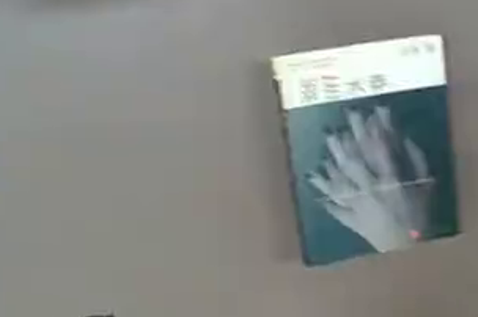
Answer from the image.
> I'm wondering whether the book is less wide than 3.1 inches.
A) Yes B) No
B
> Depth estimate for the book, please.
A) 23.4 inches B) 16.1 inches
A
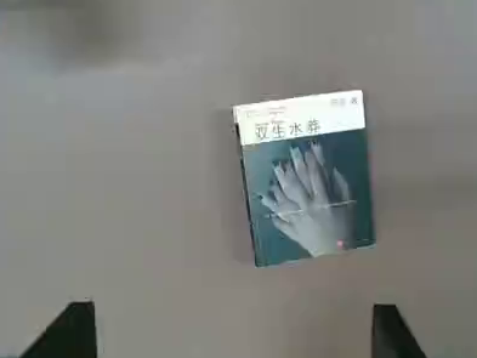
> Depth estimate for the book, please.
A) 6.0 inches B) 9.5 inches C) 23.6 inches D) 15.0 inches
C
